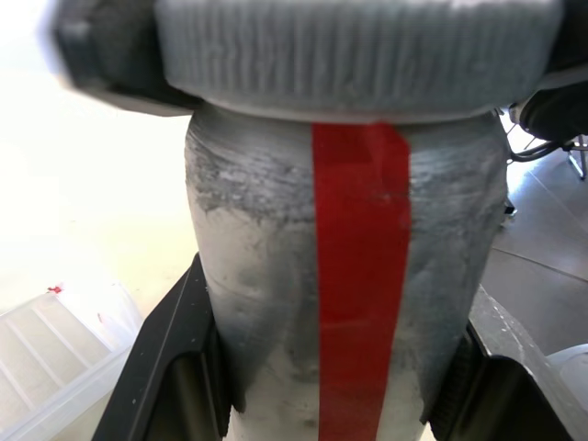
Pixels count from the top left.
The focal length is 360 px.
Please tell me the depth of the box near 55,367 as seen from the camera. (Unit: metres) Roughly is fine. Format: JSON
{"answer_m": 0.18}
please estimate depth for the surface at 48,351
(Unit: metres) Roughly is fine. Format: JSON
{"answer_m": 0.18}
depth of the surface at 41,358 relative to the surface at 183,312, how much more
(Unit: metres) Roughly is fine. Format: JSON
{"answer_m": 0.12}
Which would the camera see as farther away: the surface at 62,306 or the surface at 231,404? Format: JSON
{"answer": "surface at 62,306"}
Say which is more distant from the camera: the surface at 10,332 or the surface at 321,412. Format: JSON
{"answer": "surface at 10,332"}
